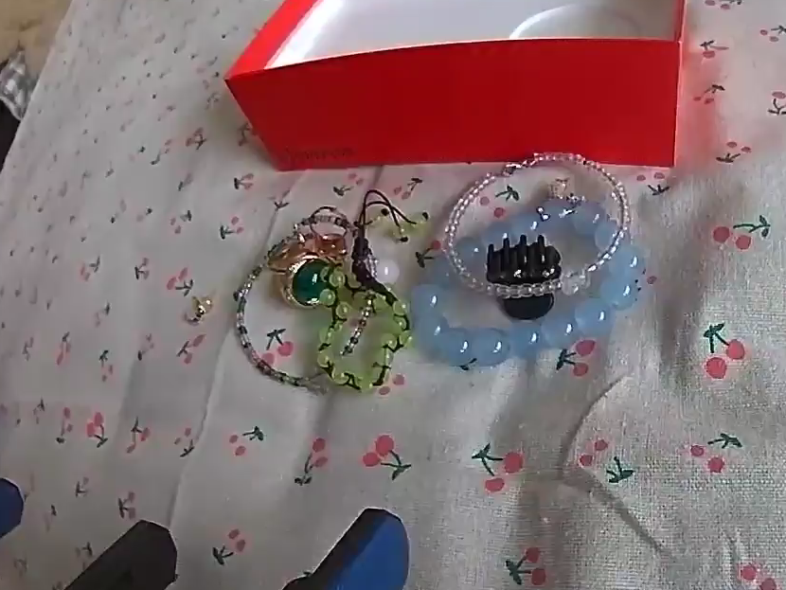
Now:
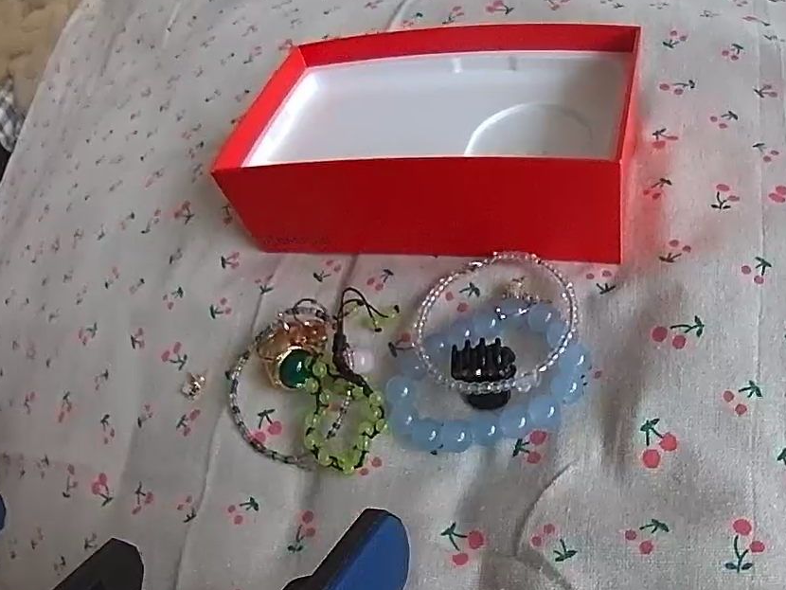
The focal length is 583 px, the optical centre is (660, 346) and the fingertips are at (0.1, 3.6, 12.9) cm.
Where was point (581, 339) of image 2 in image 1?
[633, 240]
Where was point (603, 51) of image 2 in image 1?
out of view
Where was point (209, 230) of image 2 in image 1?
[222, 153]
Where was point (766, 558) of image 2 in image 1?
out of view
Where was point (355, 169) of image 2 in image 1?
[383, 62]
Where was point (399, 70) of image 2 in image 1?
out of view
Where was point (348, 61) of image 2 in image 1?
out of view
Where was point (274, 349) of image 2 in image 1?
[287, 262]
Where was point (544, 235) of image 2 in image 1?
[588, 137]
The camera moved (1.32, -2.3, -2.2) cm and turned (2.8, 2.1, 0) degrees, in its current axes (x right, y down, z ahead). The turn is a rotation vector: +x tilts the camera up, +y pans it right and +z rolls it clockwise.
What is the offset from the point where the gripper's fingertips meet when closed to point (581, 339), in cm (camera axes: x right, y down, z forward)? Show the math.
In image 1: (633, 240)
Lens distortion: small
Corrected for the turn = (633, 240) rotated by (-2.8, -2.1, 0) degrees = (612, 269)
Shift in y = 269 - 339 = -70 px
Pixels from centre = 269 - 346 = -77 px
Depth = (focal length × move down - pixels from centre × move ahead) / shift = (583 × (-2.3) - (-77) × (-2.2)) / (-70) = (-1340.9 - 169.4) / (-70) = -1510.3 / (-70) = 21.6 cm
Right of the camera = (x - centre x) × depth / focal length = (581 - 660) × 21.6 / 583 = -2.9 cm
Down from the camera = (y - centre y) × depth / focal length = (339 - 346) × 21.6 / 583 = -0.3 cm
From the fingertips = (right, down, depth) - fingertips = (-2.9, -0.3, 21.6) - (0.1, 3.6, 12.9) = (-3.0, -3.9, 8.7) cm
Is that point where the fingertips would close? no
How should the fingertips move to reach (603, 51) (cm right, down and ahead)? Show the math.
In image 1: out of view, so can't triangulate
Depth by eye ≈ 23.8 cm
Right of the camera ≈ -2.6 cm
Down from the camera ≈ -13.3 cm
From the fingertips = (right, down, depth) - fingertips = (-2.6, -13.3, 23.8) - (0.1, 3.6, 12.9) = (-2.7, -16.9, 10.9) cm
Is that point where the fingertips would close? no
